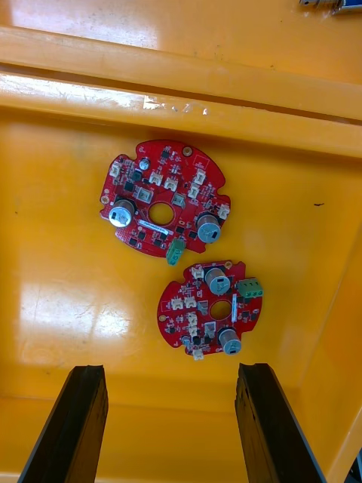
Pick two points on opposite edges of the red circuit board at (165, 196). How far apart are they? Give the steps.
True size ~ 8.8 cm
Endpoints: (138, 250), (190, 147)
Apparent size = sqrt((190 - 138)**2 + (250 - 147)**2) = 115 px
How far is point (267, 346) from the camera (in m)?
0.277
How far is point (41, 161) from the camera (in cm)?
21.1
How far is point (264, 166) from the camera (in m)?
0.217
